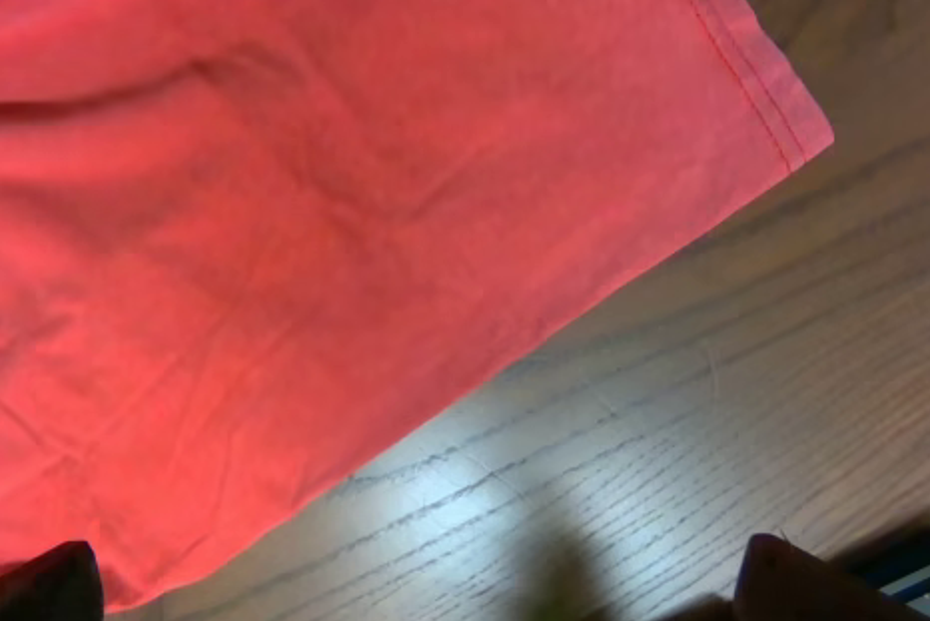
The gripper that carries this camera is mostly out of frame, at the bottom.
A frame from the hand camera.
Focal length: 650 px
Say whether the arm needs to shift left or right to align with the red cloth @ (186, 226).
Left.
